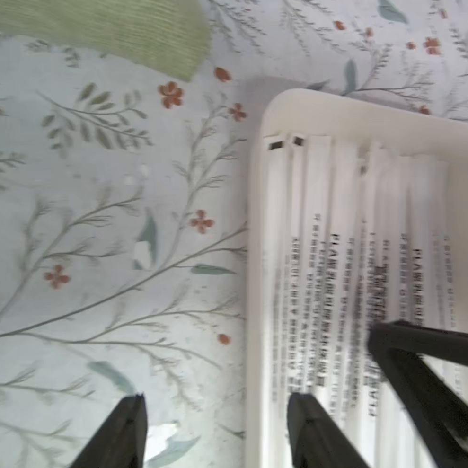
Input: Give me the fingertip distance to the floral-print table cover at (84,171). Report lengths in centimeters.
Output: 14.4 centimeters.
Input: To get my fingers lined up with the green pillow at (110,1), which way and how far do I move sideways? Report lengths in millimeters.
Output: 45 millimeters to the left.
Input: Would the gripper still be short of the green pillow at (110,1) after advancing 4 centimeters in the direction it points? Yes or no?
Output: Yes.
